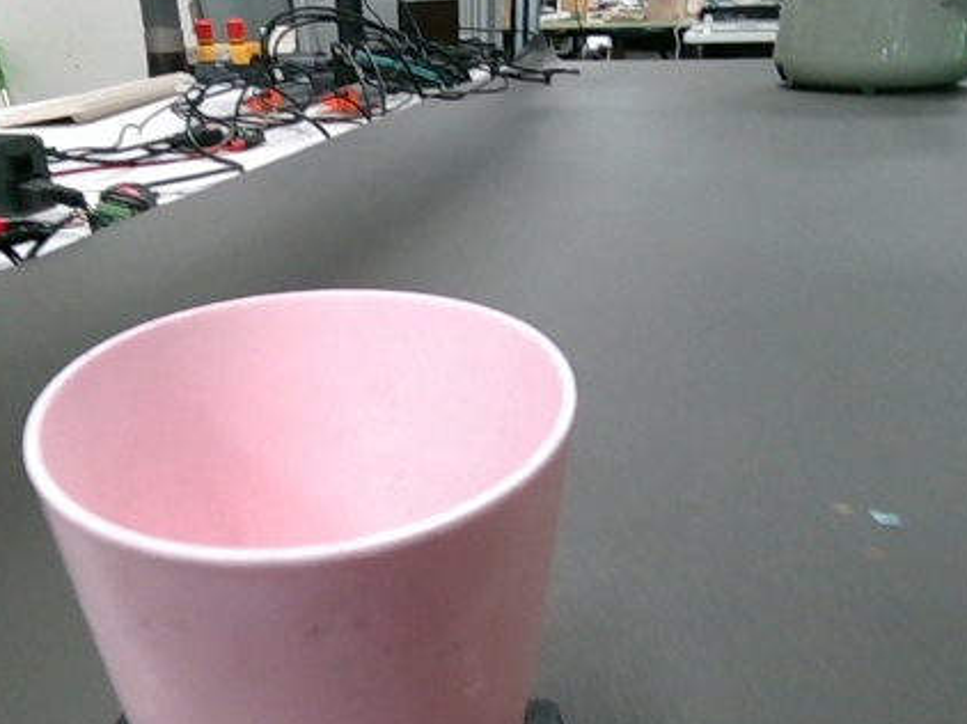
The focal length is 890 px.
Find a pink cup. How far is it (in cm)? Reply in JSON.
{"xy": [299, 491], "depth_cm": 15.4}
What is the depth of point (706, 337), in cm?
36.3
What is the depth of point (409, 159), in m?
0.773
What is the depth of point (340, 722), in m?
0.098
